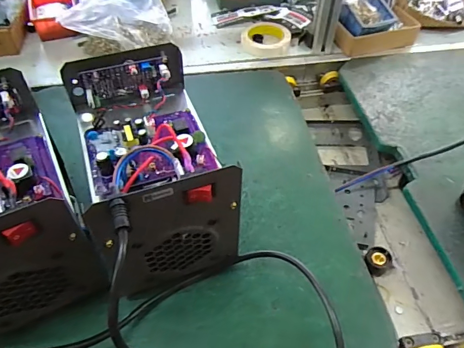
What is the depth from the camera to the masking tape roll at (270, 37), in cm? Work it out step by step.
Edges: (240, 39), (291, 39)
True span across the line of sight ≈ 10.9 cm
Apparent span = 291 − 240 = 51 px
Focal length ≈ 390 px
Distance = focal length × true span ÷ apparent span = 390 × 10.9 ÷ 51 = 83.4 cm
